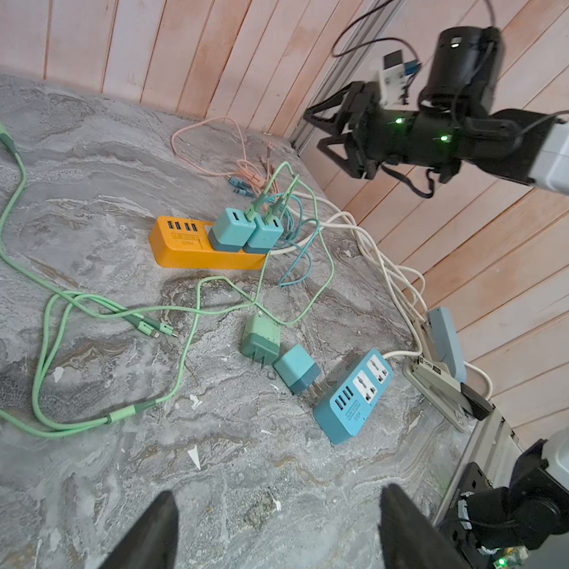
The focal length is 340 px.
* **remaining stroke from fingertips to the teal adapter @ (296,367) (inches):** 10
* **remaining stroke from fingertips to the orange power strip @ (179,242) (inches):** 12
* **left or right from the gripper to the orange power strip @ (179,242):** left
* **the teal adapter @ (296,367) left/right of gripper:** right
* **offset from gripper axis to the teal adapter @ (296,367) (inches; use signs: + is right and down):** 1, 6
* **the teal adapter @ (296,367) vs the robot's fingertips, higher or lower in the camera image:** higher
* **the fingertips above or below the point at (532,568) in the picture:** above
